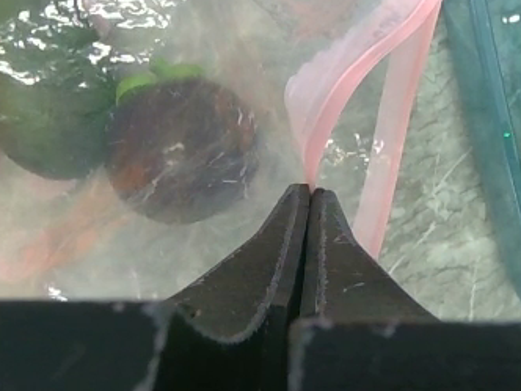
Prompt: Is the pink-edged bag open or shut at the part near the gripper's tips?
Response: Open

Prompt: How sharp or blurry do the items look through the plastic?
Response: Slightly hazy and soft

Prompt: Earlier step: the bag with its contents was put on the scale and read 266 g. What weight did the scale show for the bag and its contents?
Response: The scale showed 266 g.

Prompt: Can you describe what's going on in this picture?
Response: A dark two-fingered gripper is at the pink edge of a clear plastic bag, with a dark purple round fruit and a dark green one visible through the plastic, on a grey marbled surface.

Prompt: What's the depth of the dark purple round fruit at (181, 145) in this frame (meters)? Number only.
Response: 0.307

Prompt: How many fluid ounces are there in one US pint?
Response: 16 fluid ounces

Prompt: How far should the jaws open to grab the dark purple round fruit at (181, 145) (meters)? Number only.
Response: 0.076

